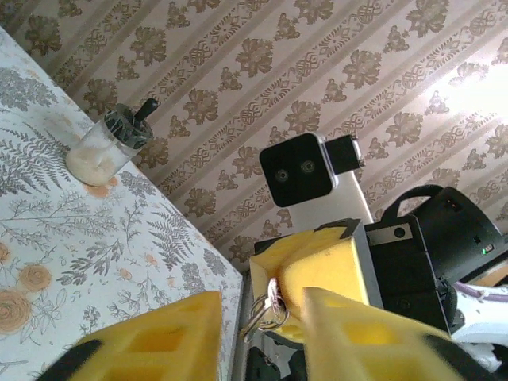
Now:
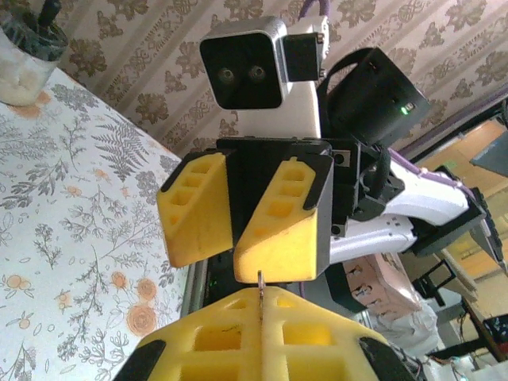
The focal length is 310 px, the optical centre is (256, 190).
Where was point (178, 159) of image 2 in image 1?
[220, 255]
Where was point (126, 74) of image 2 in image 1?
[184, 169]
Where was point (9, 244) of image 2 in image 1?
[56, 325]
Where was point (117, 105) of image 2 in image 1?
[169, 196]
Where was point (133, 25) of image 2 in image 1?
[201, 128]
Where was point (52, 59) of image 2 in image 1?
[136, 148]
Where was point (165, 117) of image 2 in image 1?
[211, 212]
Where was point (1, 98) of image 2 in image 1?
[81, 176]
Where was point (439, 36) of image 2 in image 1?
[480, 160]
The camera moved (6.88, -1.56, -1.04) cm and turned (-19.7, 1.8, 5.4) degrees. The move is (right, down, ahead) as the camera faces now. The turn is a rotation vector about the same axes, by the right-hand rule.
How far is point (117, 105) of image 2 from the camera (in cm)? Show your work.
Match in image 1: (169, 196)
Lens distortion: small
Corrected for the turn = (169, 196) rotated by (19.7, -1.8, -5.4) degrees = (149, 95)
Parallax in x = 149 − 117 = 32 px
Pixels from centre = 149 − 256 = -107 px
Depth = (focal length × move right − pixels from centre × move ahead) ÷ parallax = (310 × 6.88 − (-107) × (-1.04)) ÷ 32 = (2132.8 − 111.28) ÷ 32 = 2021.52 ÷ 32 = 63.2 cm
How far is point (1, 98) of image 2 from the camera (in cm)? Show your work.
Match in image 1: (81, 176)
Lens distortion: small
Corrected for the turn = (81, 176) rotated by (19.7, -1.8, -5.4) degrees = (49, 81)
Parallax in x = 49 − 1 = 48 px
Pixels from centre = 49 − 256 = -207 px
Depth = (focal length × move right − pixels from centre × move ahead) ÷ parallax = (310 × 6.88 − (-207) × (-1.04)) ÷ 48 = (2132.8 − 215.28) ÷ 48 = 1917.52 ÷ 48 = 39.9 cm
